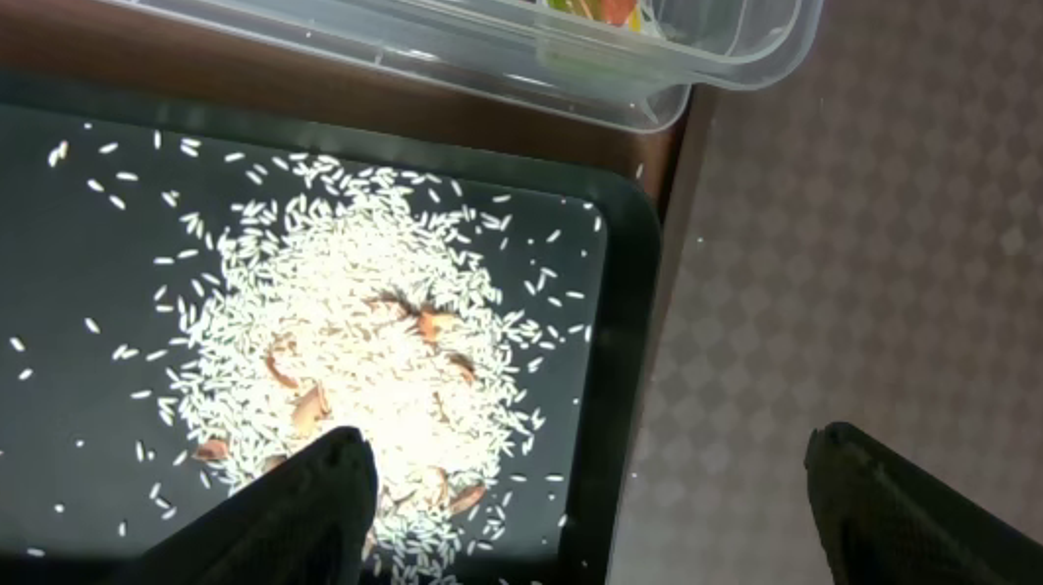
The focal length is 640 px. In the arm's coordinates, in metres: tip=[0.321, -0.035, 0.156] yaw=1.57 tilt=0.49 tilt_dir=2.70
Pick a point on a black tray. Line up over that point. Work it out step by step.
Black tray: at (55, 252)
Spot straight below the gripper: (493, 308)
Error right in the image: about -0.153 m
Error up in the image: about 0.022 m
Image right, in the arm's axes = (cos(yaw), sin(yaw)) = (cos(1.57), sin(1.57)) = (0.001, 1.000)
Image up, in the arm's axes = (-sin(yaw), cos(yaw)) = (-1.000, 0.001)
Move = error right * image right + error up * image up = -0.153 * (0.001, 1.000) + 0.022 * (-1.000, 0.001) = (-0.022, -0.153) m
Target = tip + move = (0.321, -0.035) + (-0.022, -0.153) = (0.299, -0.188) m
Length of the move = sqrt((-0.022)^2 + (-0.153)^2) = 0.155 m
Already lined up (within 0.02 m)? 0.155 >= 0.02, so no
